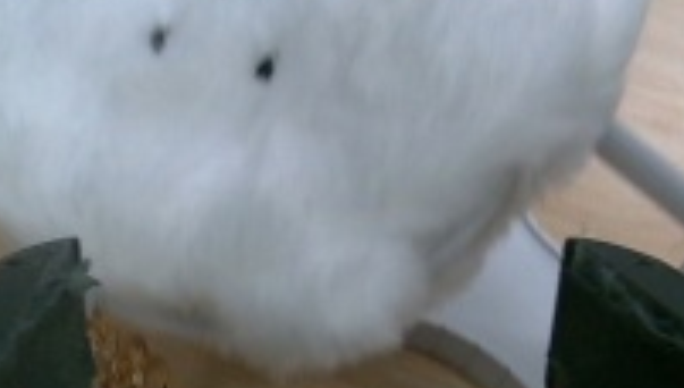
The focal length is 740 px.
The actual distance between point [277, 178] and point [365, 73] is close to 0.022 m.
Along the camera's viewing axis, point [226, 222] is 0.121 m out.
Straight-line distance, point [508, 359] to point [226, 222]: 0.117 m.
